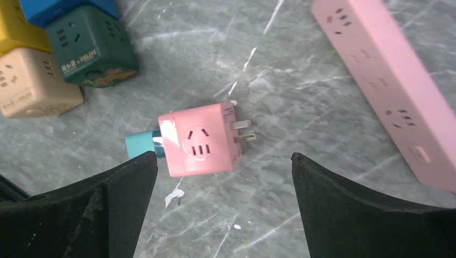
Which is nearer to bumping into the bottom border of the picture: the teal plug or the yellow cube at (x=21, y=35)? Answer in JSON.

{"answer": "the teal plug"}

Using the usual image convention with the origin at the top-left corner, which has a smaller row index: the yellow cube at (x=21, y=35) or the teal plug? Answer in JSON.

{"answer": "the yellow cube"}

Turning the camera which way, right or left, would succeed in moving the teal plug toward the centre of the frame? Answer in JSON.

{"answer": "left"}

